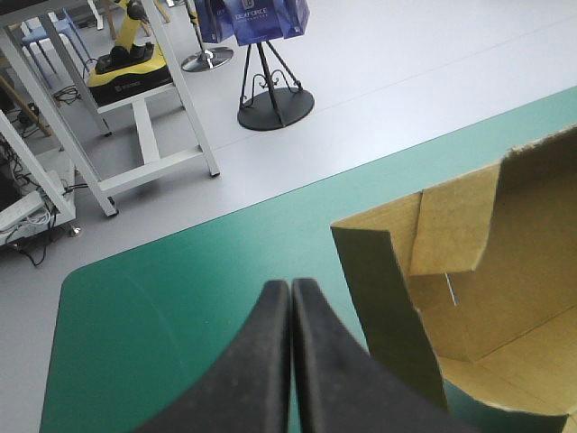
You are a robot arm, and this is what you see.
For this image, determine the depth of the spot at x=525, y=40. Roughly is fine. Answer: around 279 centimetres
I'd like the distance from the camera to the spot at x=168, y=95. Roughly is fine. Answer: around 320 centimetres
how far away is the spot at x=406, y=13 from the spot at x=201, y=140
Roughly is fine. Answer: around 220 centimetres
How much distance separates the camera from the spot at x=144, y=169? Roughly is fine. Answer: around 225 centimetres
